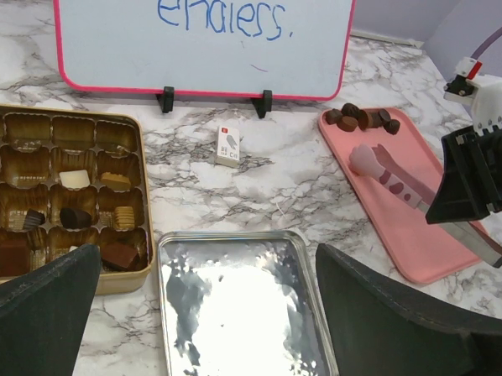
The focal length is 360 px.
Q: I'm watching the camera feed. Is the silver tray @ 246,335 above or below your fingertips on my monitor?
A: below
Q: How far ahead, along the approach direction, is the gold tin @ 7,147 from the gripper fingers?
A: 17.8 cm
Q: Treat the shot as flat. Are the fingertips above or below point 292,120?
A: below
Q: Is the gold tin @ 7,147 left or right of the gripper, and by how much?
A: 19.4 cm to the left
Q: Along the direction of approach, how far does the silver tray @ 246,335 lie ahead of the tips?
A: 5.9 cm
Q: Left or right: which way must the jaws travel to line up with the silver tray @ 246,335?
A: right
